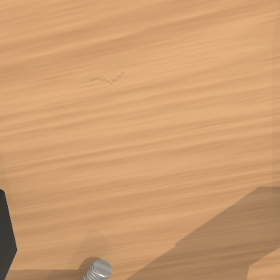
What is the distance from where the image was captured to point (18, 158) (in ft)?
0.30

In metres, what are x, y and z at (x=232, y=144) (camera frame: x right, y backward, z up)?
(0.023, -0.089, -0.001)

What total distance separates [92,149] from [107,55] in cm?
2.4

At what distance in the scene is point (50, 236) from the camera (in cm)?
10.3

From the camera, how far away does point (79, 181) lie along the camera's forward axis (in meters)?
0.10

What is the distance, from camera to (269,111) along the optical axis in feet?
0.28

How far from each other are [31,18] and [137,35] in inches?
0.86

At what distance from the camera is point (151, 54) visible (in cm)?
7.9

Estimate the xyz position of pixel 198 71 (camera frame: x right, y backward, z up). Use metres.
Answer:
(0.013, -0.081, 0.015)

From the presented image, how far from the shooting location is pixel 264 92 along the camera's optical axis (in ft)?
0.27

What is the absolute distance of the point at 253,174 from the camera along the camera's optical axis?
0.09 m

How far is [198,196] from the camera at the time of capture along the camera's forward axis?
9.7cm

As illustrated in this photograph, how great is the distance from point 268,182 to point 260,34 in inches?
1.51

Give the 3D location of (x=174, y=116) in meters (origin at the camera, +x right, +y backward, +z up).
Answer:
(0.008, -0.086, 0.006)

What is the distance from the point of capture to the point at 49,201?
0.10 meters
